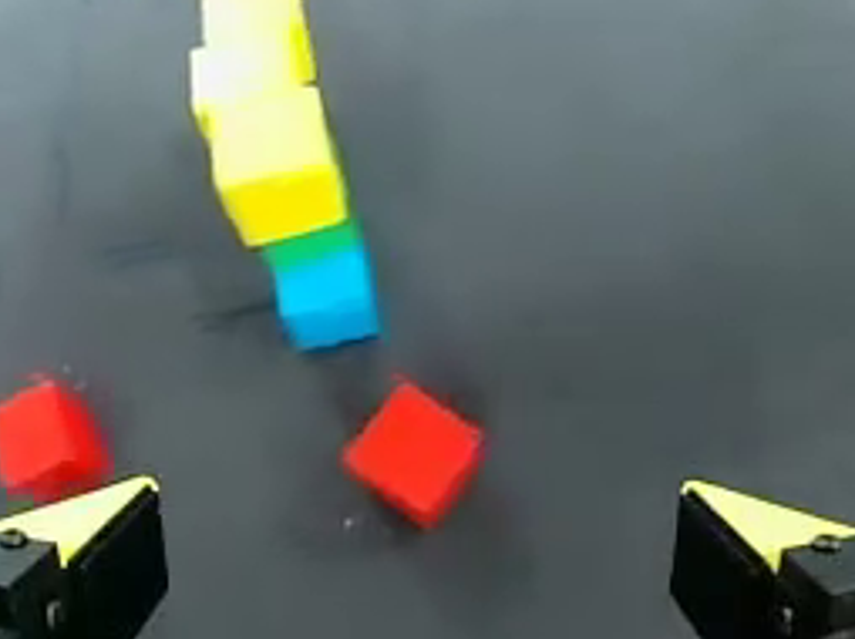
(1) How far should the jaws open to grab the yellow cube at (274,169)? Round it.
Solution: 3 cm
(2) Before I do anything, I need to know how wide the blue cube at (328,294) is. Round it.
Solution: 3 cm
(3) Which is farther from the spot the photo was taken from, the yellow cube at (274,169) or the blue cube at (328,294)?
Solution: the blue cube
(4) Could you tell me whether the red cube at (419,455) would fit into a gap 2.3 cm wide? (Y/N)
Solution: N
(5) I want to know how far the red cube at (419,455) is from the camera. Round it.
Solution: 20 cm
